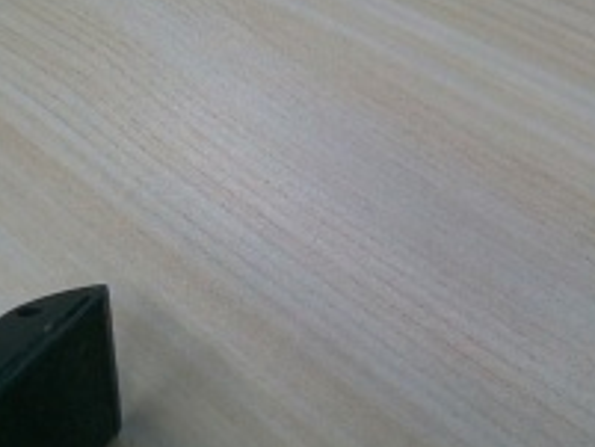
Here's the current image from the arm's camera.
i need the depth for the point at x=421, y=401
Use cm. 10.3
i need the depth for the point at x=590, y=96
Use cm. 12.8
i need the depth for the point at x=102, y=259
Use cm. 12.2
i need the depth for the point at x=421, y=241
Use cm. 11.7
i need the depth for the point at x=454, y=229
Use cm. 11.7
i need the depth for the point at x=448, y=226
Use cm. 11.7
